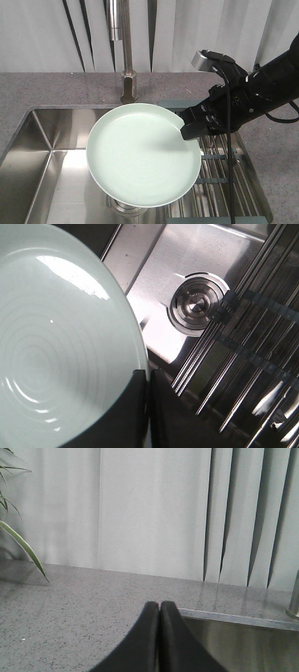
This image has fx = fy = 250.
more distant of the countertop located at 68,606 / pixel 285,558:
pixel 285,558
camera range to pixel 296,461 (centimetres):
55
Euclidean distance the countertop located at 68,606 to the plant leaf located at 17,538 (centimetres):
16
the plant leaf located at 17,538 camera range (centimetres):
47
